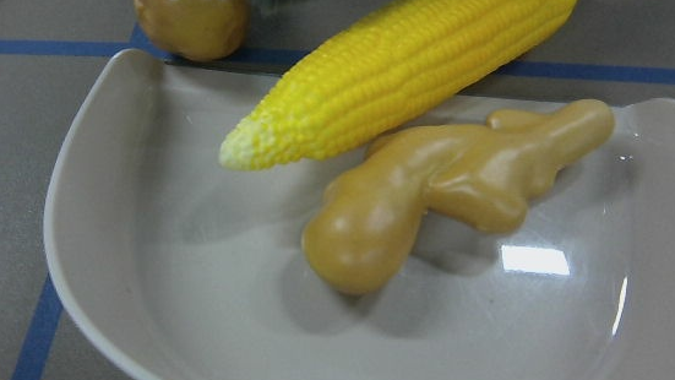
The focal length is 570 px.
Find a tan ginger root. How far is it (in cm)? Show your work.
Location: (477, 174)
Opposite edges: (303, 246), (611, 112)
Size in pixels = sqrt((611 - 303)**2 + (246 - 112)**2) = 336 px
True size ~ 12.5 cm
Distance from the camera = focal length * true size / size in pixels = 570 * 12.5 / 336 = 21.2 cm
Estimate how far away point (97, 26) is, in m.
0.294
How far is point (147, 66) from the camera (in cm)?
27.0
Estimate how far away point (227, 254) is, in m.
0.221
